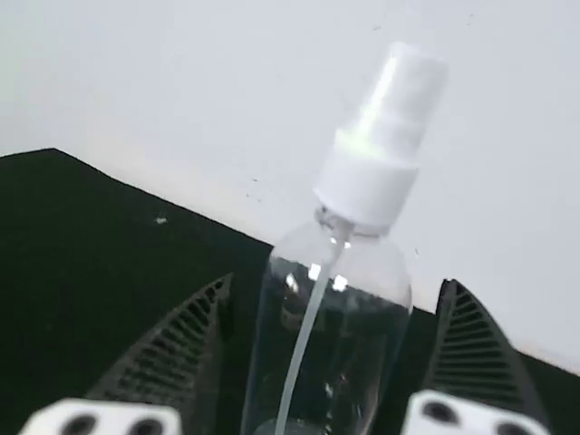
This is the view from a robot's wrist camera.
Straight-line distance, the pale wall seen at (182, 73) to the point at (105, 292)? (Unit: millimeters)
About 186 mm.
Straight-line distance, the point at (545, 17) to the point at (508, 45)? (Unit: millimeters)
About 20 mm.
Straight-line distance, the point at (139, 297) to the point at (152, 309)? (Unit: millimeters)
About 13 mm.
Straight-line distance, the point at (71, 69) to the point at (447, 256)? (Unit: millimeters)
About 372 mm.
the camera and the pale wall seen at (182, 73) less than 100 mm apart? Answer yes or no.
No
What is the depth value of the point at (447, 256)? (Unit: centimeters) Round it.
About 26 cm.
